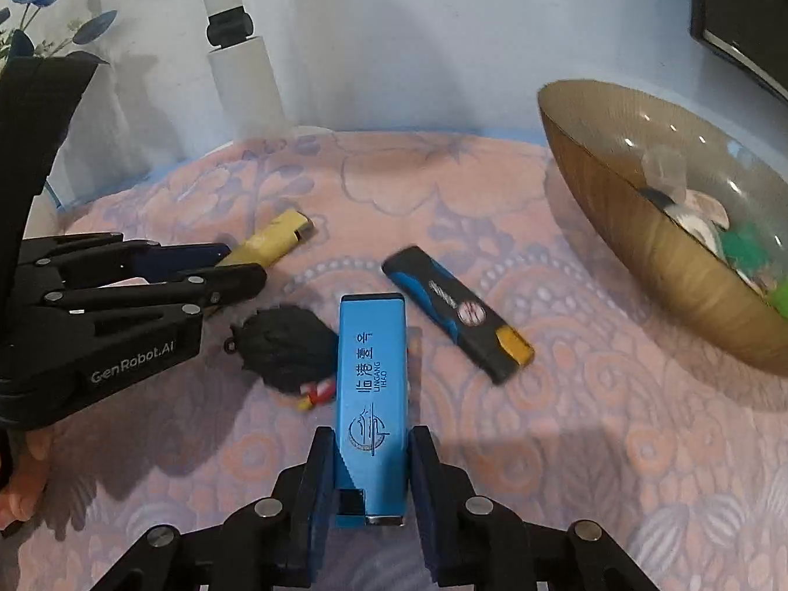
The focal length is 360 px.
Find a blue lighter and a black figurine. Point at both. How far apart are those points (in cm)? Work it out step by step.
Blue lighter: pixel (373, 394), depth ≈ 11.7 cm
Black figurine: pixel (285, 350), depth ≈ 13.0 cm
Gap in the image plane ≈ 3.5 cm
Depth gap = 13.0 - 11.7 = 1.3 cm
Total distance = √(gap in the image plane² + depth gap²) = √(3.5² + 1.3²) = 3.7 cm
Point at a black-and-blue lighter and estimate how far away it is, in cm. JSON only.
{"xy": [456, 322], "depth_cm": 14.3}
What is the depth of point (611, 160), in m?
0.189
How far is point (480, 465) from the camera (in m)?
0.118
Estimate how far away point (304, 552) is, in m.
0.065
